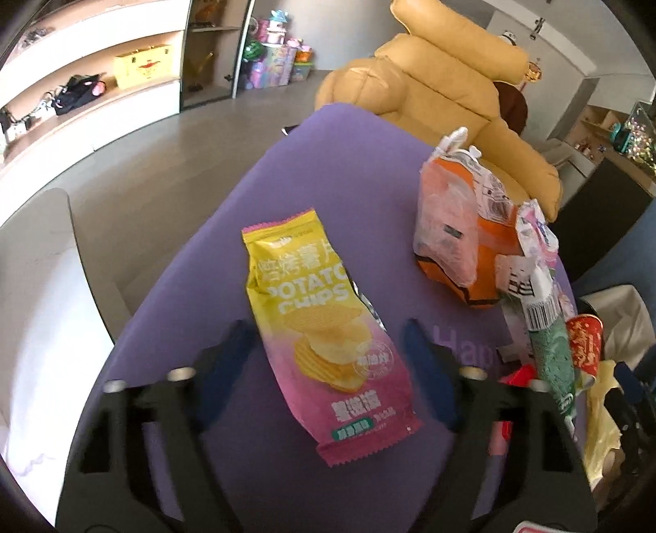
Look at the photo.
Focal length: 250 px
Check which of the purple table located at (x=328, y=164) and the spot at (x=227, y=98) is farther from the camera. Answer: The spot at (x=227, y=98).
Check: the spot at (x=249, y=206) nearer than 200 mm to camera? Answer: Yes.
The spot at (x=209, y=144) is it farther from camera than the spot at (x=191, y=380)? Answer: Yes.
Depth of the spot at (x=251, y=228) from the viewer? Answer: 143 mm.
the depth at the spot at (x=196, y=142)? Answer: 1003 mm.
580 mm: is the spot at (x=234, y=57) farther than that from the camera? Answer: Yes.
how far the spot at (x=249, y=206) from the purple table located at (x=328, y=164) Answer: 98 mm.
